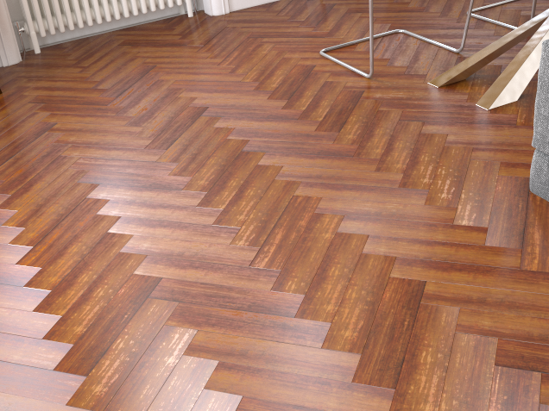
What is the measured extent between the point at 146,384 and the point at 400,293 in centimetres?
94

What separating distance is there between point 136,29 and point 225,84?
1.62 m

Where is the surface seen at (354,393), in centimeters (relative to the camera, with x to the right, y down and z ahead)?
(24, 57, 231)

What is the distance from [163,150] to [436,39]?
6.95 ft

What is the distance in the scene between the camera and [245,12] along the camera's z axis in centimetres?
611

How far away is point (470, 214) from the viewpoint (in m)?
3.13

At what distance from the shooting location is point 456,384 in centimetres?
230

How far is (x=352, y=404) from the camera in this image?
2265 millimetres

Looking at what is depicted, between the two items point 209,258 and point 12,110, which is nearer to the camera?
point 209,258

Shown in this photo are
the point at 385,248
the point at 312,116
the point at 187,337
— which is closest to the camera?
the point at 187,337

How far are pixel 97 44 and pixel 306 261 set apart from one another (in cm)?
350

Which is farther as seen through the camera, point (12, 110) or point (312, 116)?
point (12, 110)

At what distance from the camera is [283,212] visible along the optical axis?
329cm

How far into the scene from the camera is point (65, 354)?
8.49 ft

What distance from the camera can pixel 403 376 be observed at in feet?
7.71

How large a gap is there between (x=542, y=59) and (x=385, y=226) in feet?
2.85

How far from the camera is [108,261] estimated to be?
308 centimetres

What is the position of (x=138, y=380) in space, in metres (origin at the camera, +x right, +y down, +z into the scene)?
(-0.44, 0.57, 2.44)

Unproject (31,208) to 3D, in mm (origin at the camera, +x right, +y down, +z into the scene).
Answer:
(-1141, 16, 3550)

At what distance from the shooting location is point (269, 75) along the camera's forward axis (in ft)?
15.7

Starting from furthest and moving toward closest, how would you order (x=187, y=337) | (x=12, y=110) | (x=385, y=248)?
(x=12, y=110), (x=385, y=248), (x=187, y=337)

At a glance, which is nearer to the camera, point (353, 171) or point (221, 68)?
point (353, 171)

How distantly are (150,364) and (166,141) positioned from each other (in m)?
1.80
